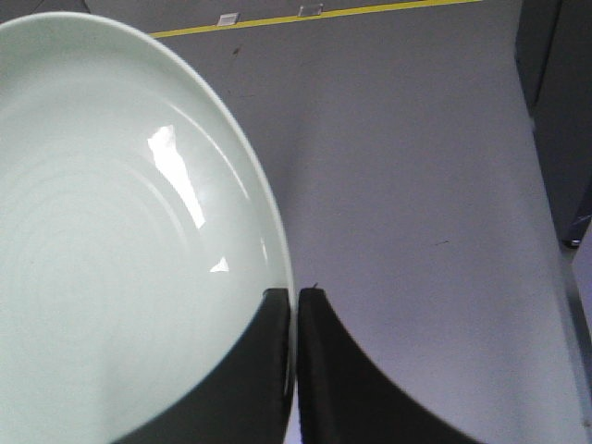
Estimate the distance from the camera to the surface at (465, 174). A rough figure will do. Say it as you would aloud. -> Five feet
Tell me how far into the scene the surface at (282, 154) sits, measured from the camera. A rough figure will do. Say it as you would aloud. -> Six feet
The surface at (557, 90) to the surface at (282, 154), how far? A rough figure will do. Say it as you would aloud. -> Three feet
